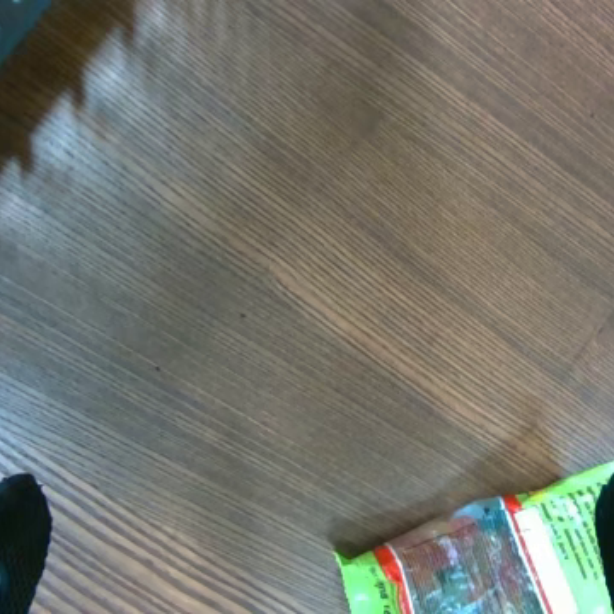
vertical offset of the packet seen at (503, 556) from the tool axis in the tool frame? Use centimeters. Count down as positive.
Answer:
15.5
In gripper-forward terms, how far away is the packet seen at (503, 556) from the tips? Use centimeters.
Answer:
11.7
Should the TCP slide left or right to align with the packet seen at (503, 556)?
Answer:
right
